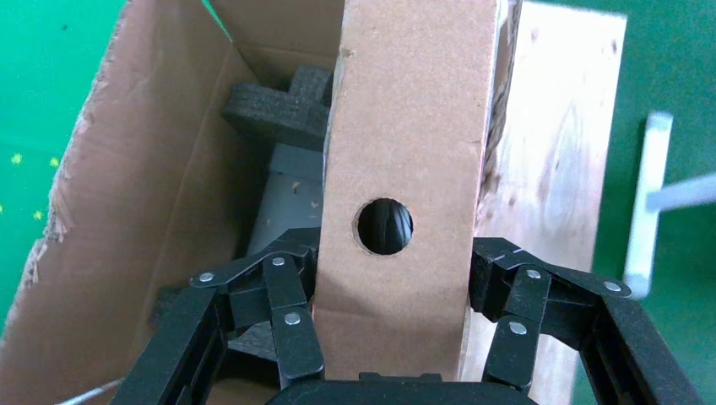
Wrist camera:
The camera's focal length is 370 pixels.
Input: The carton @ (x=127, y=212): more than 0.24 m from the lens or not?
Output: yes
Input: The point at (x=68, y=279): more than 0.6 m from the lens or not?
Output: no
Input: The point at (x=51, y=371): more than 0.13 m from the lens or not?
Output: yes
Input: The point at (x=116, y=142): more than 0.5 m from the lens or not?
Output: no
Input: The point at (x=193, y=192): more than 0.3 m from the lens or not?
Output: yes
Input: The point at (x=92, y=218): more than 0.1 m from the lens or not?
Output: yes
